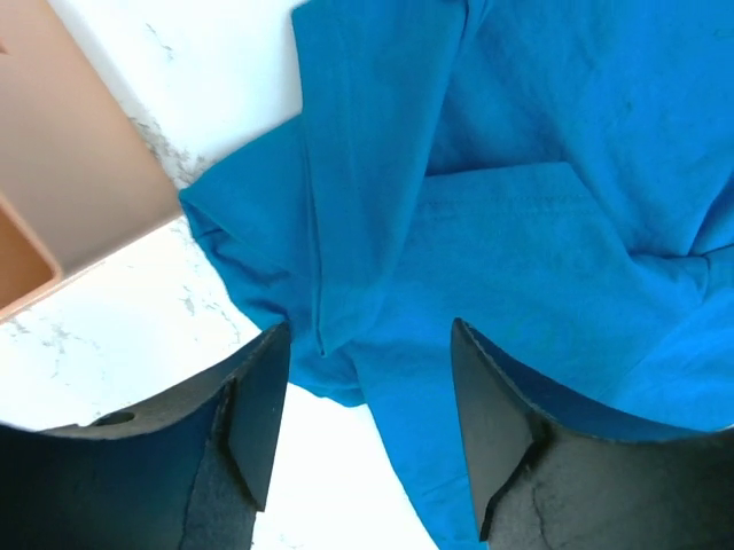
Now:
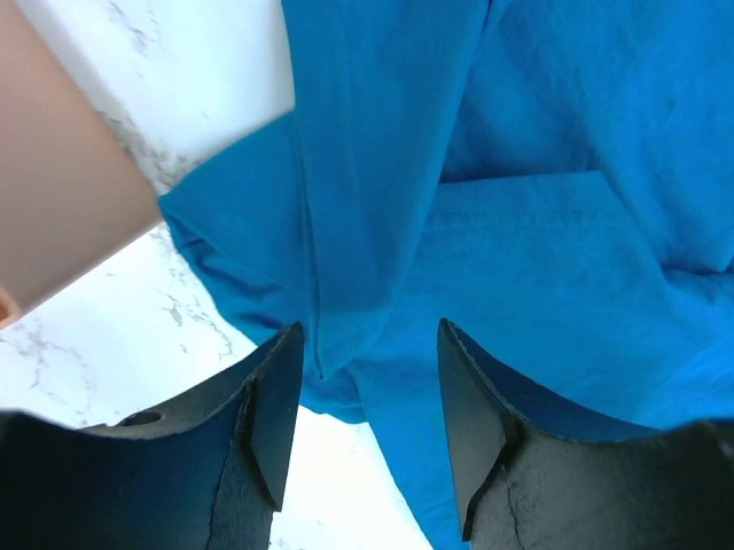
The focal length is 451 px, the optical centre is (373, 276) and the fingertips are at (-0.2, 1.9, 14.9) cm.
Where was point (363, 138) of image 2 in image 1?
[361, 135]
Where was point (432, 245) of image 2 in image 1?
[423, 233]
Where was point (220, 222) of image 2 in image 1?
[235, 212]
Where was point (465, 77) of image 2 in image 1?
[447, 81]
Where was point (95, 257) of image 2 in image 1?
[114, 243]
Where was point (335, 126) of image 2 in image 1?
[337, 125]
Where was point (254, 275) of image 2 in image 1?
[263, 261]
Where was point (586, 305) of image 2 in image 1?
[563, 286]
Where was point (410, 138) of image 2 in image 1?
[401, 133]
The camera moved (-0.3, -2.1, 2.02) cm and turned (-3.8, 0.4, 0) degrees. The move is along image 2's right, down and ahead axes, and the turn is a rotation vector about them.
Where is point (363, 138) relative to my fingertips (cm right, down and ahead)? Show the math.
Same point in image 1: (361, 135)
Lens distortion: small
Corrected for the turn = (361, 135) rotated by (3.8, -0.4, 0) degrees = (358, 101)
Parallax in y = 101 - 138 = -37 px
Pixels from centre = 101 - 276 = -175 px
Depth = (focal length * move down - pixels from centre * move ahead) / parallax = (451 * (-2.1) - (-175) * 2.02) / (-37) = (-947.1 - (-353.5)) / (-37) = -593.6 / (-37) = 16.0 cm
Right of the camera = (x - centre x) * depth / focal length = (363 - 373) * 16.0 / 451 = -0.4 cm
Down from the camera = (y - centre y) * depth / focal length = (138 - 276) * 16.0 / 451 = -4.9 cm
From the fingertips = (right, down, depth) - fingertips = (-0.4, -4.9, 16.0) - (-0.2, 1.9, 14.9) = (-0.2, -6.8, 1.1) cm
If I closed now, would that point be between the fingertips? no
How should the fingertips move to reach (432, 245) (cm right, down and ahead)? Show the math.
Same point in image 1: (423, 233)
Lens distortion: small
Corrected for the turn = (423, 233) rotated by (3.8, -0.4, 0) degrees = (420, 203)
Parallax in y = 203 - 245 = -42 px
Pixels from centre = 203 - 276 = -73 px
Depth = (focal length * move down - pixels from centre * move ahead) / parallax = (451 * (-2.1) - (-73) * 2.02) / (-42) = (-947.1 - (-147.46)) / (-42) = -799.64 / (-42) = 19.0 cm
Right of the camera = (x - centre x) * depth / focal length = (432 - 373) * 19.0 / 451 = 2.5 cm
Down from the camera = (y - centre y) * depth / focal length = (245 - 276) * 19.0 / 451 = -1.3 cm
From the fingertips = (right, down, depth) - fingertips = (2.5, -1.3, 19.0) - (-0.2, 1.9, 14.9) = (2.7, -3.2, 4.1) cm
If I closed now, would that point be between the fingertips? no
